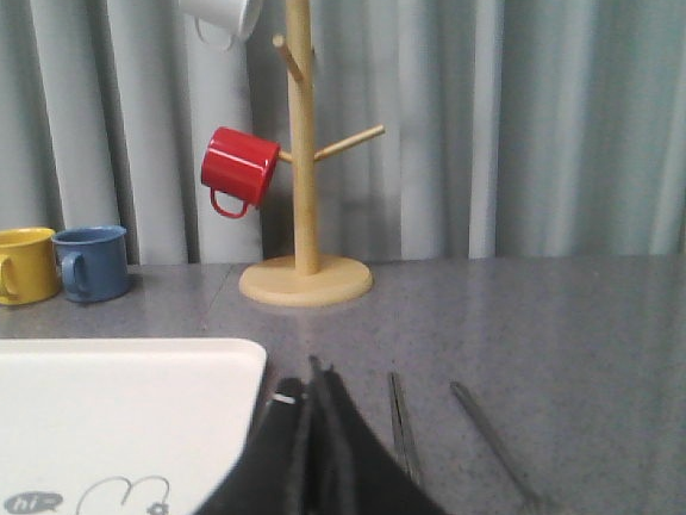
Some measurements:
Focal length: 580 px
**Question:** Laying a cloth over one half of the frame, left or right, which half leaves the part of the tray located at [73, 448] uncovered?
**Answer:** right

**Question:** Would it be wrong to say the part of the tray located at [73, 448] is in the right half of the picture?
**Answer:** yes

